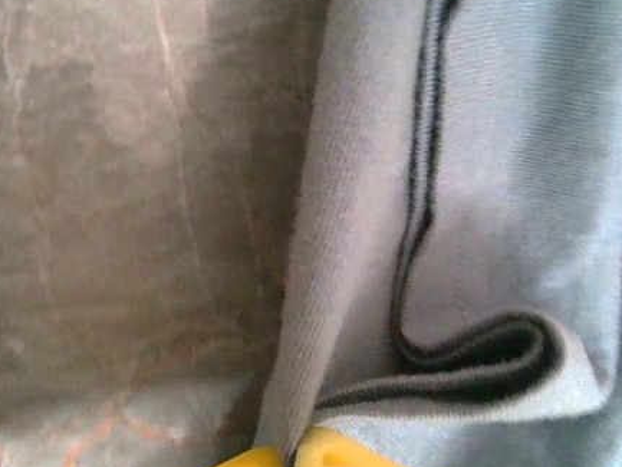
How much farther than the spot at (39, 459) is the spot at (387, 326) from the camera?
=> 2.0 centimetres
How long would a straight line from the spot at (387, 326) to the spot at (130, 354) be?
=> 5.1 centimetres
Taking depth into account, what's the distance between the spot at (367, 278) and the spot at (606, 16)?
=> 6.5 centimetres
